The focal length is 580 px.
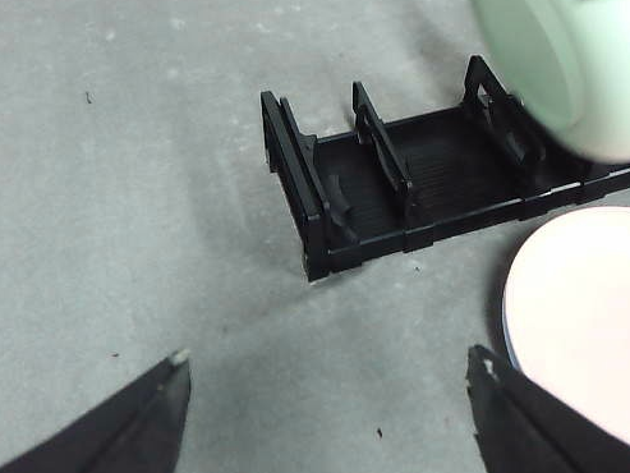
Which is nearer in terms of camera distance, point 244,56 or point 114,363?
point 114,363

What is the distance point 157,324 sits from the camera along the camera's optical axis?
404 mm

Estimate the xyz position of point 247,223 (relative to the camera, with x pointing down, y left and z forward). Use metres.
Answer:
(-0.010, 0.052, 0.449)

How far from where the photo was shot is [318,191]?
0.37 meters

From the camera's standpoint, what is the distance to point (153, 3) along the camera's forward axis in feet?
1.95

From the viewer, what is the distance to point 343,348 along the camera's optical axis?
15.50 inches

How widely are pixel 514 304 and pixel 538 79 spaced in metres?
0.15

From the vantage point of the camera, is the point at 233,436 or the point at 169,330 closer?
the point at 233,436

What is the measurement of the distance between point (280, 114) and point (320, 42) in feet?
0.61

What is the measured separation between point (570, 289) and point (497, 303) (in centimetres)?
5.3

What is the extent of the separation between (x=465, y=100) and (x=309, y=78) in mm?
145

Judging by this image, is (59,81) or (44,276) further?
(59,81)

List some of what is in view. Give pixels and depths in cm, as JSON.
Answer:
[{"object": "green plate", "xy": [565, 41], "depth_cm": 27.0}, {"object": "rack", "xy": [423, 175], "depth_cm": 46.2}, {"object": "pink plate", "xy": [628, 329], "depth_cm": 39.8}]

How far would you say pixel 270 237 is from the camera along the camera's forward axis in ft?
1.45

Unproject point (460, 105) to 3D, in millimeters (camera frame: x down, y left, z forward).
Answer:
(-111, -124, 488)

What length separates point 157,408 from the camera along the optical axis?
10.3 cm

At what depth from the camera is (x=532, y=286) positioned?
404mm

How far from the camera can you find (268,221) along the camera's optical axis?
0.45 m
